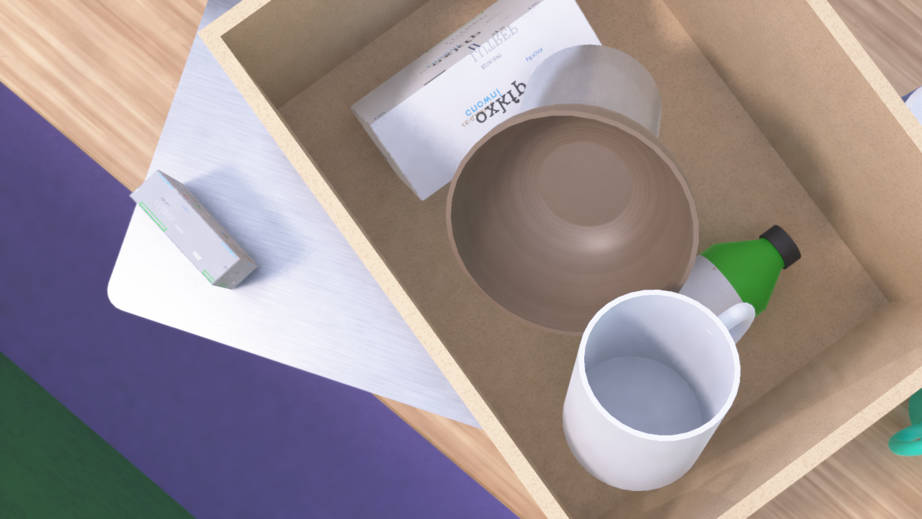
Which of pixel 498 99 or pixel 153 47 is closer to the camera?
pixel 498 99

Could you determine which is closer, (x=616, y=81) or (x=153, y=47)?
(x=616, y=81)

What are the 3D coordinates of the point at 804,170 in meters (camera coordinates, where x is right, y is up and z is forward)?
(0.247, 0.064, 0.879)

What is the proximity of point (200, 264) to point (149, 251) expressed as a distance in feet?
0.31

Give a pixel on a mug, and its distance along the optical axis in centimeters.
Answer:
(652, 386), 74.8 centimeters

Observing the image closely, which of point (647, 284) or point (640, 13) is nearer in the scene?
point (647, 284)

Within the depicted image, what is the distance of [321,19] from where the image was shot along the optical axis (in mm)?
784

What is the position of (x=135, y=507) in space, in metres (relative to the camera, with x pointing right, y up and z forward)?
(-0.403, -0.307, 1.512)

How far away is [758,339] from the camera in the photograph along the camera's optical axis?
89.7 cm

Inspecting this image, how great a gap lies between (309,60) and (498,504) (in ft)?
3.15

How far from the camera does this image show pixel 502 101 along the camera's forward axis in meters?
0.81

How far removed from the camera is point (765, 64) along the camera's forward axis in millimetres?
813

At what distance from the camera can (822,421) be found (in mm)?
713

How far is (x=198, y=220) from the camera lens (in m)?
0.83

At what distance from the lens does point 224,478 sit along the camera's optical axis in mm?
1671

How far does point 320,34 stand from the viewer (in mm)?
812

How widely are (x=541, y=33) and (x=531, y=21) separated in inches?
0.41

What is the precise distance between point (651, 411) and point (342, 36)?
1.097 feet
